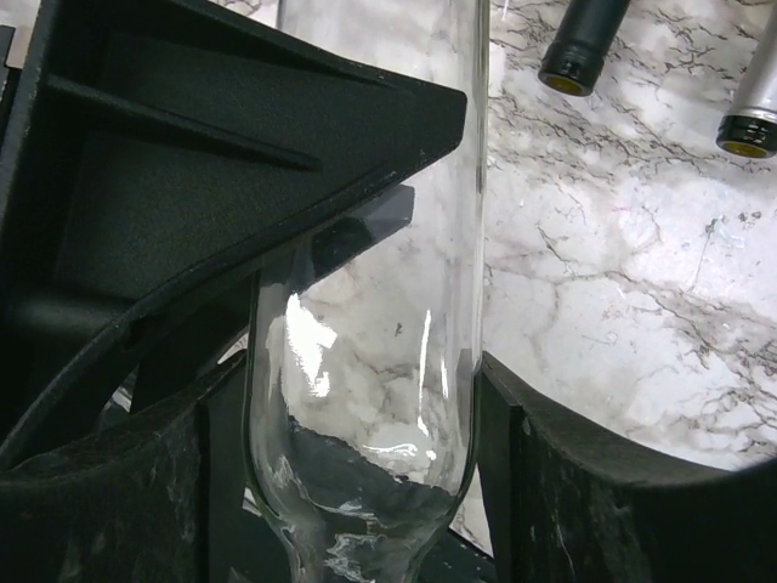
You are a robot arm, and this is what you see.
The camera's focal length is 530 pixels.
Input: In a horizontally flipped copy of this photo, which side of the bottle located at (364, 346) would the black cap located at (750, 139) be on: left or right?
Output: left
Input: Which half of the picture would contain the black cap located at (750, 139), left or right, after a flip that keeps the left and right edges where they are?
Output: right
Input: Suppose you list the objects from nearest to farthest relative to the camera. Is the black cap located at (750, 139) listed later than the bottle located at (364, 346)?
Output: yes
